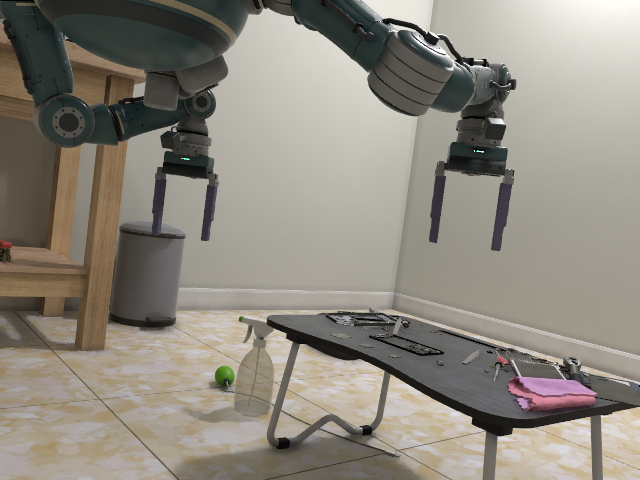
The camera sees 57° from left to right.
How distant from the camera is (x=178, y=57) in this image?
30.45 inches

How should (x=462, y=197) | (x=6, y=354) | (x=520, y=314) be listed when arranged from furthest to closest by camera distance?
(x=462, y=197), (x=520, y=314), (x=6, y=354)

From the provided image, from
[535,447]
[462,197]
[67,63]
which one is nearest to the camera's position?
[67,63]

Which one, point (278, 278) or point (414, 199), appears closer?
point (278, 278)

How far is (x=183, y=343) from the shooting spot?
2.00m

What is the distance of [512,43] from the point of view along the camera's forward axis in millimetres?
2899

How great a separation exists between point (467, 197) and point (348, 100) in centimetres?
80.0

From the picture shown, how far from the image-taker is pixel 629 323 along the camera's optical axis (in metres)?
2.37

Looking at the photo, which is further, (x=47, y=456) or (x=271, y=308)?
(x=271, y=308)

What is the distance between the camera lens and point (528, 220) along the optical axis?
9.059 ft

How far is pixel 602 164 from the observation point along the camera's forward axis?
2.50 meters

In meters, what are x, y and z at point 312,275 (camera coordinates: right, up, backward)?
(-0.039, -0.184, -3.017)

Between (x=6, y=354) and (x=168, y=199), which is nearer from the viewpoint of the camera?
(x=6, y=354)

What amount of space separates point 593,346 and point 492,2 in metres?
1.78

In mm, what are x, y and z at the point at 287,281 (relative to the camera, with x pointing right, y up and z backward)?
(-163, -208, -2923)

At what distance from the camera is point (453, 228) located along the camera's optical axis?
3.10 meters

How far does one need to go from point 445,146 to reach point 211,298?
1508 mm

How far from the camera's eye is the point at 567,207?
2615 mm

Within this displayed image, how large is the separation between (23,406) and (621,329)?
219.3 cm

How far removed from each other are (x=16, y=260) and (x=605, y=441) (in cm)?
174.5

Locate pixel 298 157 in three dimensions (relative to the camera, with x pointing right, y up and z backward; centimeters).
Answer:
(-10.6, 40.7, -287.7)

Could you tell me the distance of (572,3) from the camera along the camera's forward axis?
2.67 m

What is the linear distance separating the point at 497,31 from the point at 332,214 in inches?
49.38
